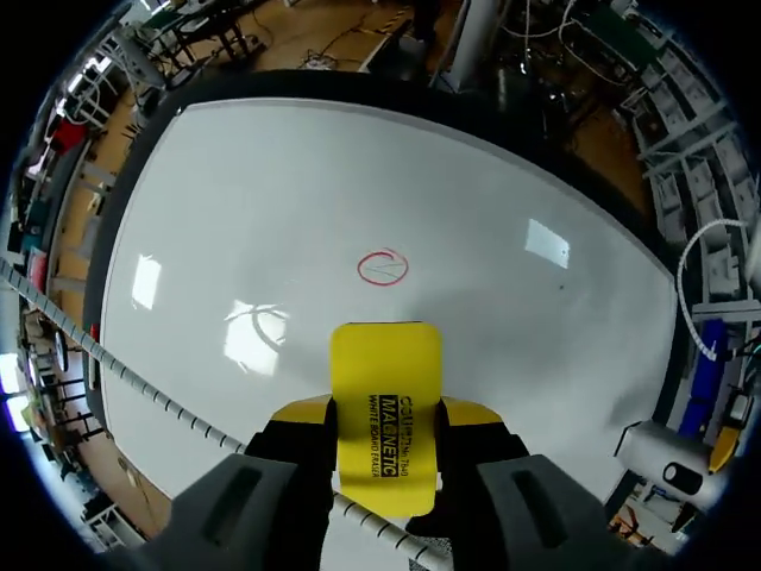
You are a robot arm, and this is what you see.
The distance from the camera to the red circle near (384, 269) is 197 millimetres.
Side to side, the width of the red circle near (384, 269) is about 40 millimetres.
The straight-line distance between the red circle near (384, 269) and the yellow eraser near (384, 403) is 120 millimetres.
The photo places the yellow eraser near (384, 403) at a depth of 95 millimetres.
